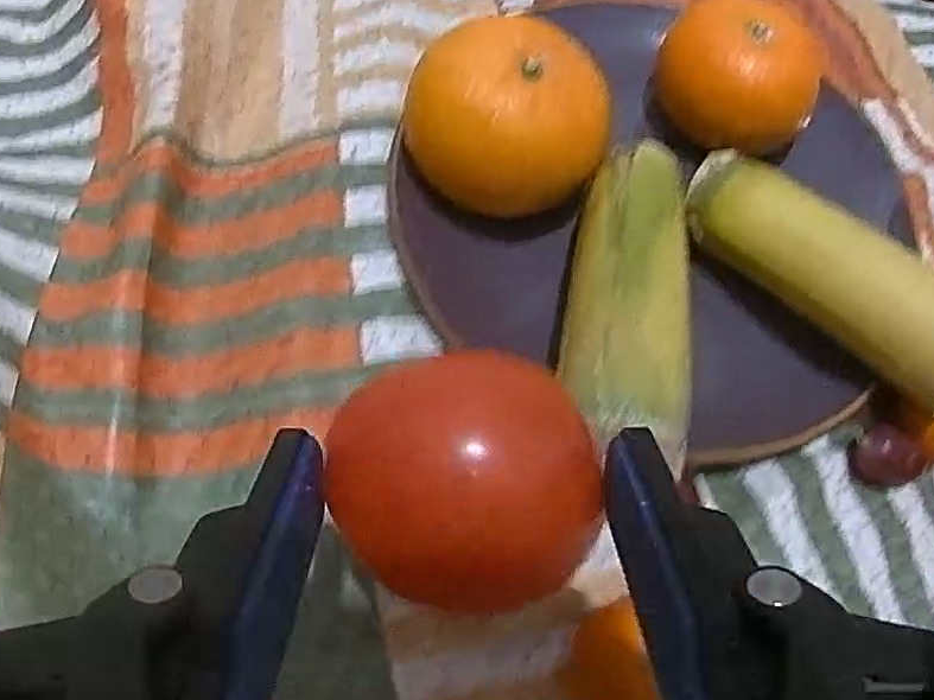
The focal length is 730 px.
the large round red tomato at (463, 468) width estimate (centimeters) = 4.2
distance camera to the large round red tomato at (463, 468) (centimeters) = 10.1
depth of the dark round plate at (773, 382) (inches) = 8.4
